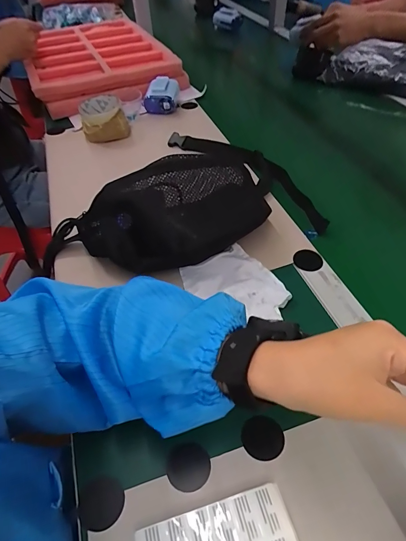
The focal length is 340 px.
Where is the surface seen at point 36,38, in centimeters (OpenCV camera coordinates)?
(-39.1, -54.4, 79.2)

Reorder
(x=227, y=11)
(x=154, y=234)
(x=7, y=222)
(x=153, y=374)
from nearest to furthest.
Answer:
(x=153, y=374), (x=154, y=234), (x=7, y=222), (x=227, y=11)

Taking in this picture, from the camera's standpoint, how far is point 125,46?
931 millimetres

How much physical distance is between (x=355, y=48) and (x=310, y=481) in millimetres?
1032

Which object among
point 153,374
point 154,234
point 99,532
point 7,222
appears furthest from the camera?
point 7,222

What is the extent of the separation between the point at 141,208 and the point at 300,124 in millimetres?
753

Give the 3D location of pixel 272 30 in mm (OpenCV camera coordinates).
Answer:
(262, -899, 1266)

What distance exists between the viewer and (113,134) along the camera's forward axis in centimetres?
69.4

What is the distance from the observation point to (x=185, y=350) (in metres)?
0.238

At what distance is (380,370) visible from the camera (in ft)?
0.634

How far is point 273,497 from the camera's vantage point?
0.268 metres

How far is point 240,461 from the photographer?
0.296 metres

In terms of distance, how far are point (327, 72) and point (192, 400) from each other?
0.917 meters

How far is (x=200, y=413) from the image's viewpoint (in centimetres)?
25.1

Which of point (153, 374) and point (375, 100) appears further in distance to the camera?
point (375, 100)

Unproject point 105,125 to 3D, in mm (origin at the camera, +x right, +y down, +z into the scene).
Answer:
(-194, -289, 672)

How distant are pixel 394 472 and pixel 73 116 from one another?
2.754ft

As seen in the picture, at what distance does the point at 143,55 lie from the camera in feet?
2.970

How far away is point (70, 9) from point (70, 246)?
49.09 inches

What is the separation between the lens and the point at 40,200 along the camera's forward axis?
928 mm

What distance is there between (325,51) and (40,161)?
2.934 ft

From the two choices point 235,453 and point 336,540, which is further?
point 235,453
